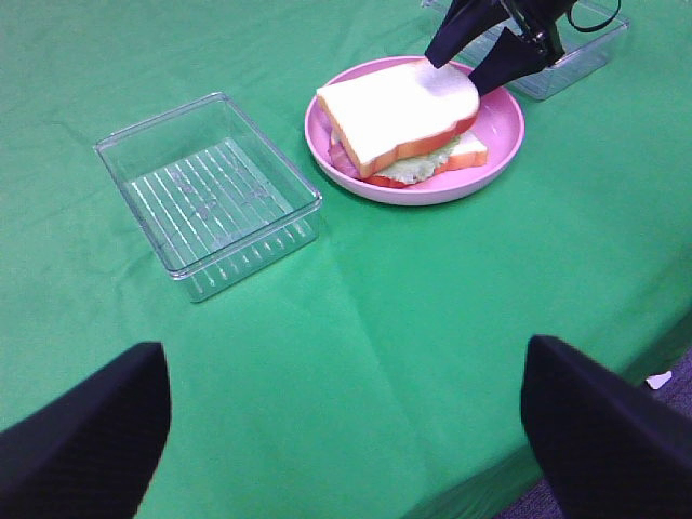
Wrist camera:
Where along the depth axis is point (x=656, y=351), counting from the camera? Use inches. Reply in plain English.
Point (x=656, y=351) is at a depth of 17 inches.
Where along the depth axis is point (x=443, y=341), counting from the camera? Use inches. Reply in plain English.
Point (x=443, y=341) is at a depth of 16 inches.
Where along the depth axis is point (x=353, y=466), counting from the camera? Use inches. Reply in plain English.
Point (x=353, y=466) is at a depth of 14 inches.
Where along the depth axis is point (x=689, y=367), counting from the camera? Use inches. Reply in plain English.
Point (x=689, y=367) is at a depth of 44 inches.
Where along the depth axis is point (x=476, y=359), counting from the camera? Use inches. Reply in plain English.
Point (x=476, y=359) is at a depth of 15 inches.
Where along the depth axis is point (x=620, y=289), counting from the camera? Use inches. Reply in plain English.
Point (x=620, y=289) is at a depth of 17 inches.
